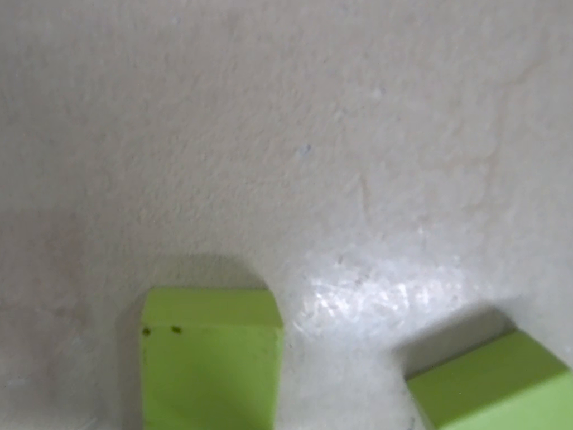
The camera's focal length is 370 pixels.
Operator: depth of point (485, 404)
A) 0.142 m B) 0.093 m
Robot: B
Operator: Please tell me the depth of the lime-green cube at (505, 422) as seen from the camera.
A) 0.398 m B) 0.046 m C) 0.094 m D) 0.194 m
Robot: C
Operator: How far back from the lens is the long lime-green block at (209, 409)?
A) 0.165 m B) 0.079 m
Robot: B
